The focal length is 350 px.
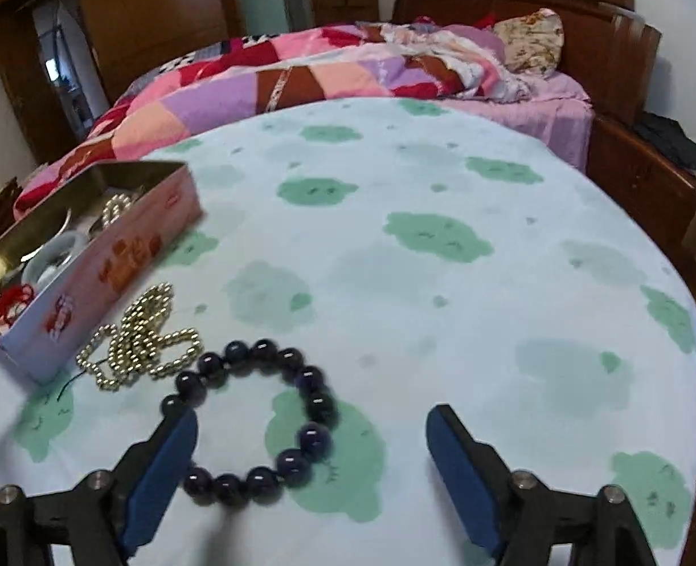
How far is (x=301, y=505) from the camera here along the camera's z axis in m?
0.112

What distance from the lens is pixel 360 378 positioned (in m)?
0.154

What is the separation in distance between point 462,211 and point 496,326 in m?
0.102

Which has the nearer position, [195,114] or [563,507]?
[563,507]

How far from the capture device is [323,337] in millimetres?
171

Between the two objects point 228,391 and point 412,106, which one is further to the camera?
point 412,106

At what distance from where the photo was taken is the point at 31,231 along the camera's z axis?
224 millimetres

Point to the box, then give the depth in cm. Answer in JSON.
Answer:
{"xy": [113, 264], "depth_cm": 19.3}

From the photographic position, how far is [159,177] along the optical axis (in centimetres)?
26.5

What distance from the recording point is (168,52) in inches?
89.53

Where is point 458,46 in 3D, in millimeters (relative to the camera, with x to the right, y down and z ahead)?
(427, -866, 1016)

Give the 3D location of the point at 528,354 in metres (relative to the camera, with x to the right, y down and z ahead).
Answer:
(0.090, 0.033, 0.153)

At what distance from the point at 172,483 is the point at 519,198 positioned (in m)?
0.280

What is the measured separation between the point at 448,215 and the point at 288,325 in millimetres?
137

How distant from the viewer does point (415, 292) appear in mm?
189

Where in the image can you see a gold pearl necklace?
(142, 338)

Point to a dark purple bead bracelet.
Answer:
[256, 418]

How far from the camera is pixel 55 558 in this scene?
0.250 feet

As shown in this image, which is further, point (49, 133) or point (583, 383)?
point (49, 133)

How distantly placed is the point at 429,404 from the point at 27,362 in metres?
0.221
